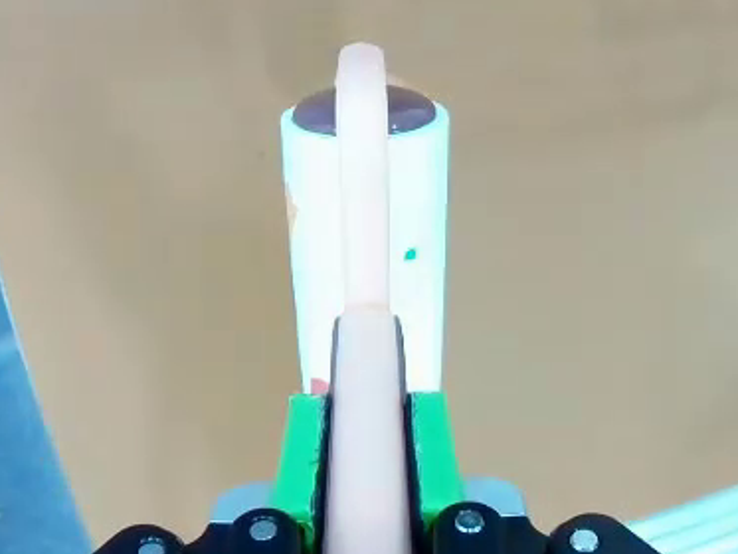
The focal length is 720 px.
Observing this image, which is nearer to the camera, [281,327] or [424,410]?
[424,410]

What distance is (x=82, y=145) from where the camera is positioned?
0.427 metres

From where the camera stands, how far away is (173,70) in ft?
1.383

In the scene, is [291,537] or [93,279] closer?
[291,537]

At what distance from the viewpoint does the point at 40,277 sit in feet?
1.465

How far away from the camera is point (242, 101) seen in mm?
432

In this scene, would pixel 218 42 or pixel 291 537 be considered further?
pixel 218 42

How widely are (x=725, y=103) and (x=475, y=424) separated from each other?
295 millimetres

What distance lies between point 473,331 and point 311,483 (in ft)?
1.276

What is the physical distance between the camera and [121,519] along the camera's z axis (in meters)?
0.500

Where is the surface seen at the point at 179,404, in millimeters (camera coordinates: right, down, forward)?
(-131, 89, 481)

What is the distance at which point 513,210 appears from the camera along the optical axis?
1.541 feet

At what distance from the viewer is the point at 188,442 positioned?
0.490 meters

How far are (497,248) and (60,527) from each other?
1.199 m

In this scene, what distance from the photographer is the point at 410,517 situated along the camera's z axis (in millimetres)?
110

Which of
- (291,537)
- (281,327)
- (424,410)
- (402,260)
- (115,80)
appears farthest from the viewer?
(281,327)

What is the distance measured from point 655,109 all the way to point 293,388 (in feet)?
1.035

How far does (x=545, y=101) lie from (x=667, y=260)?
149 millimetres

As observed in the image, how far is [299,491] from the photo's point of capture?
0.107m

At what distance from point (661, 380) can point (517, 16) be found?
0.291 metres

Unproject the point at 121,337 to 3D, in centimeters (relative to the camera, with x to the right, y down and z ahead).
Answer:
(-16.6, 4.2, 46.4)

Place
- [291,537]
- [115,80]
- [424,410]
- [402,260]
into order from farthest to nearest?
[115,80] → [402,260] → [424,410] → [291,537]

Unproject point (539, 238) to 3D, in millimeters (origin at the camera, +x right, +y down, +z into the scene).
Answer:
(115, -26, 477)
